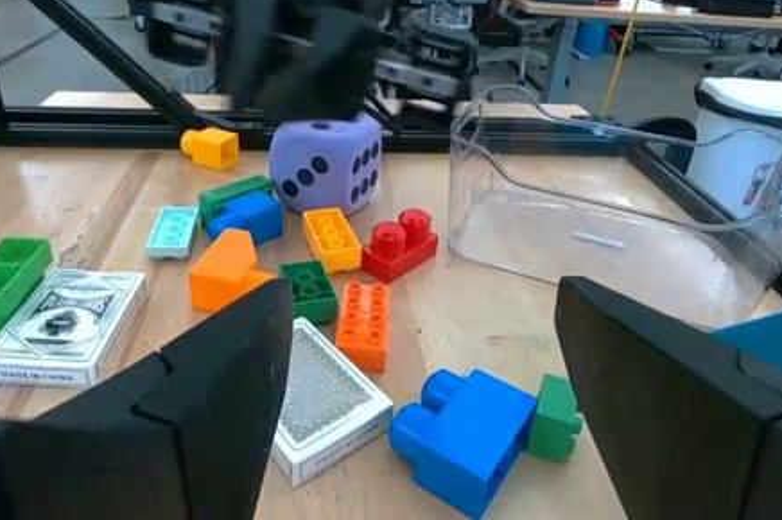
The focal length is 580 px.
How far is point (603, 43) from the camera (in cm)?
395.7
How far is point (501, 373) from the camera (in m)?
0.37
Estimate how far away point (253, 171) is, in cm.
60.7
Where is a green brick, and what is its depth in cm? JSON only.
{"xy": [314, 296], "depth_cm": 39.3}
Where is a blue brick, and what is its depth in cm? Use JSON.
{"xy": [458, 433], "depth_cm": 28.9}
